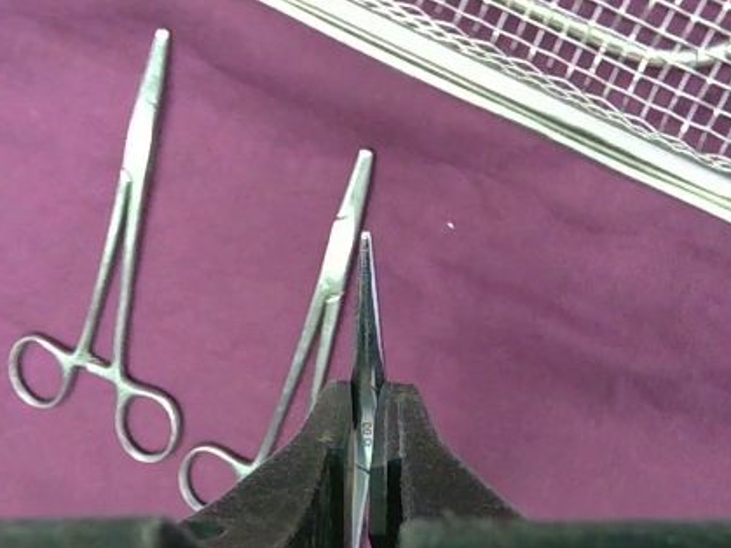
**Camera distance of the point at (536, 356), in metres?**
~0.191 metres

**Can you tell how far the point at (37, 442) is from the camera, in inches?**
~10.1 inches

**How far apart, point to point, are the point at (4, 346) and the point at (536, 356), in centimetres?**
~18.4 centimetres

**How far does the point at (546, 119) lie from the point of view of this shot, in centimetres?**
~10.9 centimetres

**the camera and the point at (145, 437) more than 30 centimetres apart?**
No

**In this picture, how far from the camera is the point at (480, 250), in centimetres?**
~18.7 centimetres

